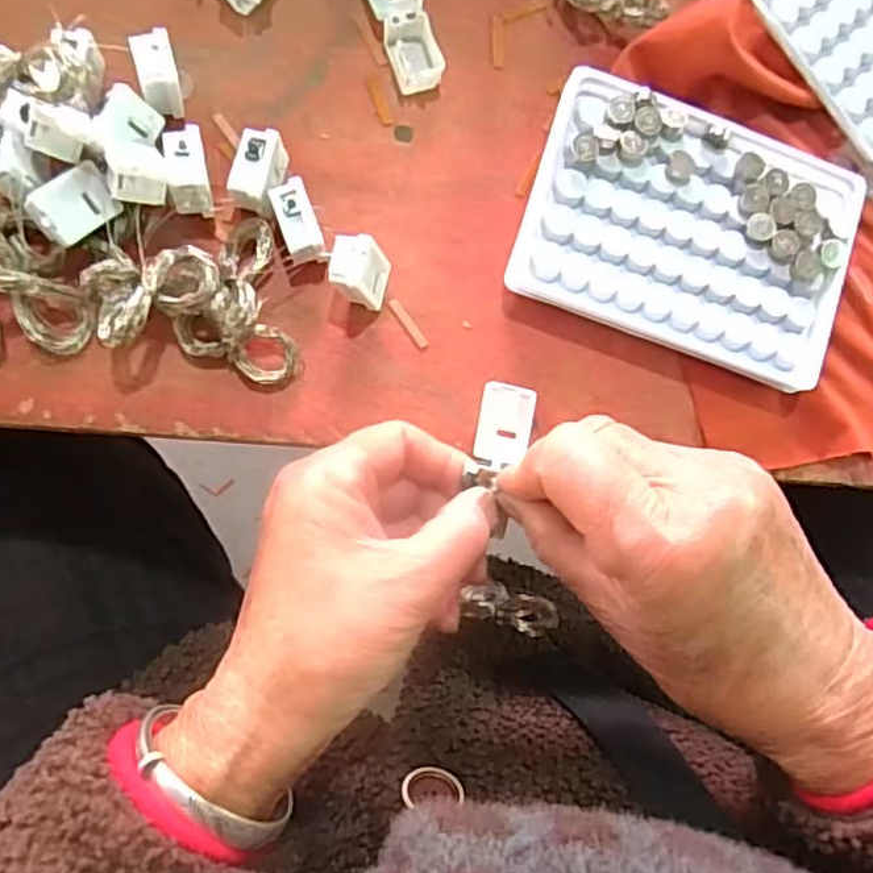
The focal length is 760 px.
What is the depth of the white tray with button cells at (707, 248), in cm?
30.6
